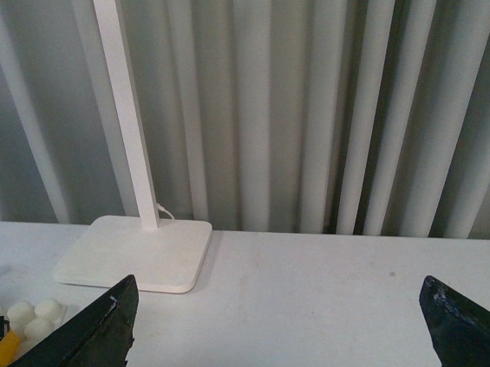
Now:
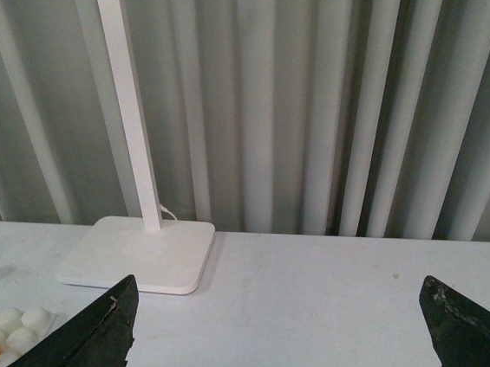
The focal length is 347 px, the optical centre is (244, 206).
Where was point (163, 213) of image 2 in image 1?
[160, 212]
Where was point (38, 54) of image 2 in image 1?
[34, 54]
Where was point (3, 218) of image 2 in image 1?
[0, 218]
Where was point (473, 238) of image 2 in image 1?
[469, 236]
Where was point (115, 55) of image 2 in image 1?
[111, 54]
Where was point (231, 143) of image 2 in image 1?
[228, 142]
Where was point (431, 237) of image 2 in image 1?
[427, 235]
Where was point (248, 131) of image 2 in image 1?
[245, 130]
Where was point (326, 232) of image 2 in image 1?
[323, 230]
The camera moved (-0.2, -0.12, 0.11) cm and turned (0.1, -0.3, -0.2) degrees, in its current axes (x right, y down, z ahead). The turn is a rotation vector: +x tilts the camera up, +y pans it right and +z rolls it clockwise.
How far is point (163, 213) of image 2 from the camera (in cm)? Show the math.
In image 1: (160, 212)
Lens distortion: small
Corrected for the turn = (160, 212) rotated by (-0.1, 0.3, 0.2) degrees = (162, 212)
Parallax in x = 162 - 163 = -1 px, too small to triangulate
Depth ~ 63.3 cm
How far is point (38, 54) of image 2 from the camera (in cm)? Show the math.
In image 1: (34, 54)
Lens distortion: small
Corrected for the turn = (34, 54) rotated by (-0.1, 0.3, 0.2) degrees = (37, 54)
Parallax in x = 37 - 38 = -1 px, too small to triangulate
Depth ~ 53.9 cm
